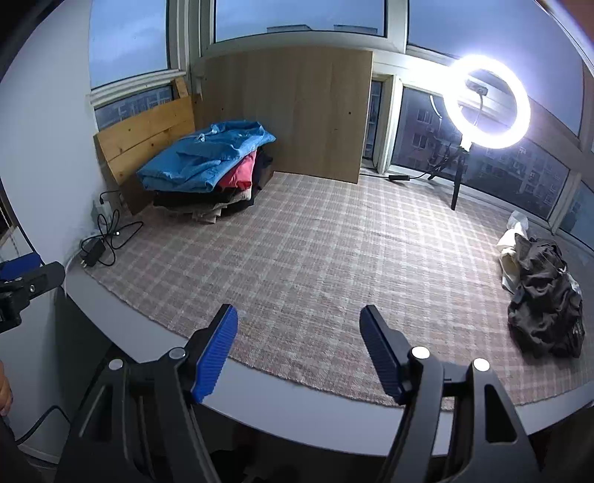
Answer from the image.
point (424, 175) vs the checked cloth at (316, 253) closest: the checked cloth at (316, 253)
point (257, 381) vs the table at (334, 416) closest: the table at (334, 416)
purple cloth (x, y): not found
